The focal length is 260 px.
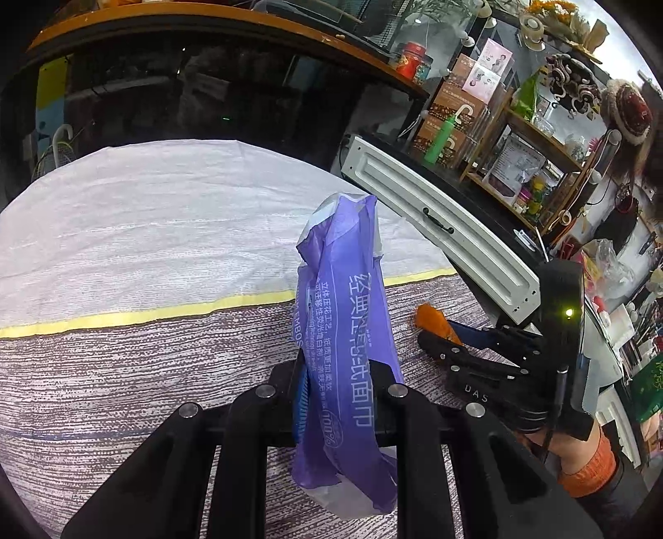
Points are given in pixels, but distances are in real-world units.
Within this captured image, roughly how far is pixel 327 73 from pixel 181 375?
1529mm

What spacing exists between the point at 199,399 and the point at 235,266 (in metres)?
0.12

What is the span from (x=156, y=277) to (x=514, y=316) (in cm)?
82.4

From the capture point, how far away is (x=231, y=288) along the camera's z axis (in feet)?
0.66

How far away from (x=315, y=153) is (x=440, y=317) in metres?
1.37

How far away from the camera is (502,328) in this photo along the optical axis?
21.3 centimetres

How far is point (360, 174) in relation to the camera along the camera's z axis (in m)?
0.82

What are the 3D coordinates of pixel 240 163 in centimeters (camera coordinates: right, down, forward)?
(-14.8, -18.2, 35.9)

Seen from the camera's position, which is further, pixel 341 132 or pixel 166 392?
pixel 341 132

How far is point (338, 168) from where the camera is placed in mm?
1310

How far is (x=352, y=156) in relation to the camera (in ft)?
2.66

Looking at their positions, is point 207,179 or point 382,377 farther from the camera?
point 207,179

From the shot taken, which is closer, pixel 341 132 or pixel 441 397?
pixel 441 397

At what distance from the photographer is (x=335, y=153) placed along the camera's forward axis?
129.4 centimetres

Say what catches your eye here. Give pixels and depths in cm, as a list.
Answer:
- crumpled purple plastic tissue wrapper (347, 332): 8.7 cm

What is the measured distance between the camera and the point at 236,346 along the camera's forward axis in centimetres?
17.1

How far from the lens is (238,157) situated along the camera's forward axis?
0.37 metres

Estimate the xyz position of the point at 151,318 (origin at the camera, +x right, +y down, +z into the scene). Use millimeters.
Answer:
(-137, 30, 155)
